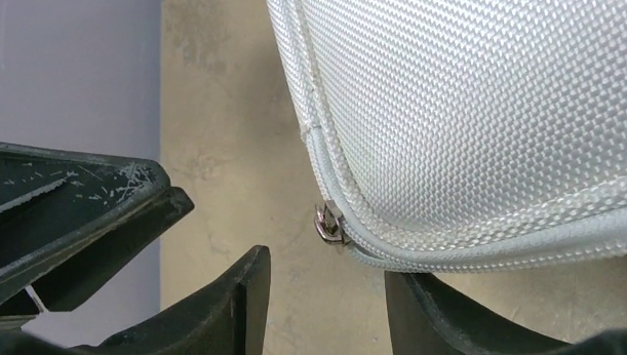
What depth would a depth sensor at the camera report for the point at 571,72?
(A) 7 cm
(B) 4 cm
(A)
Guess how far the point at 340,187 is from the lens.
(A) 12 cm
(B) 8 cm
(A)
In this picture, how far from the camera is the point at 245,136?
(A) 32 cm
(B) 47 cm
(A)
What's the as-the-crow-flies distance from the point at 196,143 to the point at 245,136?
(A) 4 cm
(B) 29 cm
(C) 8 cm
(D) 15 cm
(C)
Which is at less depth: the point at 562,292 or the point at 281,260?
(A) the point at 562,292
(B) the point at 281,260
(A)
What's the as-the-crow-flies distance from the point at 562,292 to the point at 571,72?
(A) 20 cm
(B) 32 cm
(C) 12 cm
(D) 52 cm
(C)
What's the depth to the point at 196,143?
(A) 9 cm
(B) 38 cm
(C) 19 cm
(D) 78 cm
(B)
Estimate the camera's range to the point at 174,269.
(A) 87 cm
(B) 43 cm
(B)
